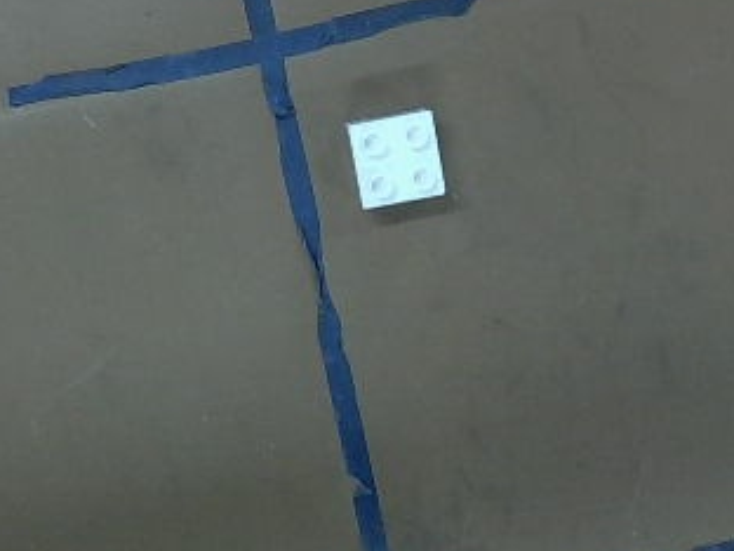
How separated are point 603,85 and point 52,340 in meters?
0.237

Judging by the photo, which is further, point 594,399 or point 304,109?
point 594,399

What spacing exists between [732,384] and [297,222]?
0.608 ft

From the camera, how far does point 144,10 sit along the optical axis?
40.6 cm

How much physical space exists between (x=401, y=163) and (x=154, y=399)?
0.137 meters

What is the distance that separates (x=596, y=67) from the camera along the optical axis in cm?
42.0

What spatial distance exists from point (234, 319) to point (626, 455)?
16.7cm

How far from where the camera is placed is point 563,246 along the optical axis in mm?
433

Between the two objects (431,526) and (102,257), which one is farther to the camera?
(431,526)

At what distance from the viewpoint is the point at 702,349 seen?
443 millimetres

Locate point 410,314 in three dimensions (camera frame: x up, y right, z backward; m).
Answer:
(-0.015, 0.017, -0.434)

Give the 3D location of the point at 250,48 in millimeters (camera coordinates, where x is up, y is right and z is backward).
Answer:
(87, -45, -411)

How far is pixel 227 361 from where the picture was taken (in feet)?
1.423

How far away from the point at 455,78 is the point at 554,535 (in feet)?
0.619

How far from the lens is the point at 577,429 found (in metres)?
0.447

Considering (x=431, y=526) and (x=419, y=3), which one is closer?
(x=419, y=3)

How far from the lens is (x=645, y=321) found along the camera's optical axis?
0.440 meters

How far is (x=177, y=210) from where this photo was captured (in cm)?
42.1

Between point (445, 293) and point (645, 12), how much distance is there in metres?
0.133

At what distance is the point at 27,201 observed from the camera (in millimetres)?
417

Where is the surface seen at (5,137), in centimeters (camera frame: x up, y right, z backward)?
(5.3, -14.0, -41.2)
